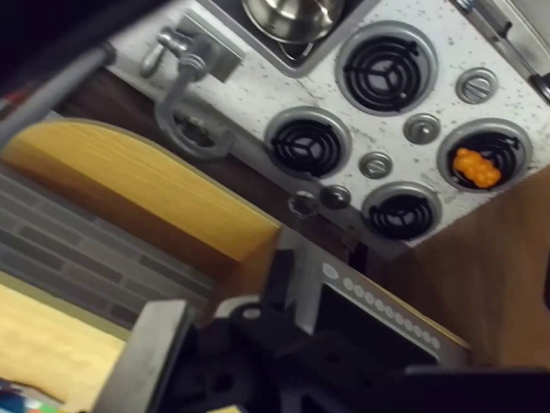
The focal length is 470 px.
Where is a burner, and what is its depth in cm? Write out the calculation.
Pixel: (386, 60)
Endpoints: (337, 68), (435, 68)
Size in pixels = 435 - 337 = 98 px
True size ~ 13.0 cm
Depth = focal length * true size / size in pixels = 470 * 13.0 / 98 = 62.3 cm
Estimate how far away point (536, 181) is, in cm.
69.9
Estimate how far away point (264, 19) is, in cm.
59.7
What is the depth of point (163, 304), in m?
0.113
